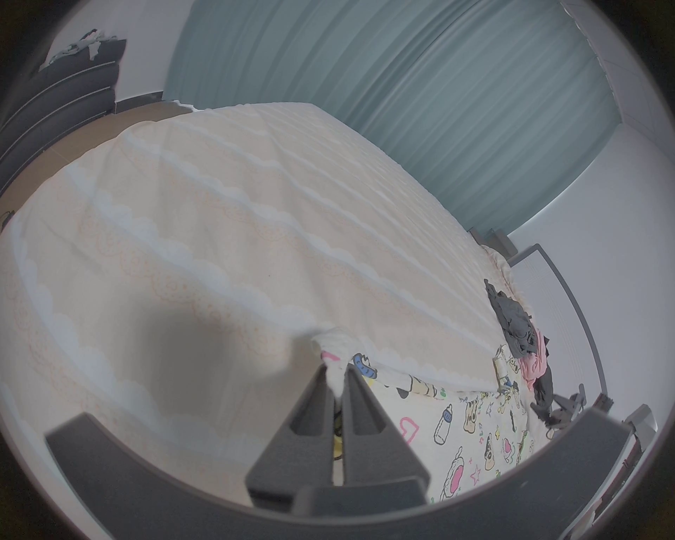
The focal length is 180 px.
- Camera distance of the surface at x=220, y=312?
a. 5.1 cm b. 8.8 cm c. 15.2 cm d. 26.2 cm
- b
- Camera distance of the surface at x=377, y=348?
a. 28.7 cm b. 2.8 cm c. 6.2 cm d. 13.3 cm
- d
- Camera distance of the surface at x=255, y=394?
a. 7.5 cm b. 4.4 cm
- a
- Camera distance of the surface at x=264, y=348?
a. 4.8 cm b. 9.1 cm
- b
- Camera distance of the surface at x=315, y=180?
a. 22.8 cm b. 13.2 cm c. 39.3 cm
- a
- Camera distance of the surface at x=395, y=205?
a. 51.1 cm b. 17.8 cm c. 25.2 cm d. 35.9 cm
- d
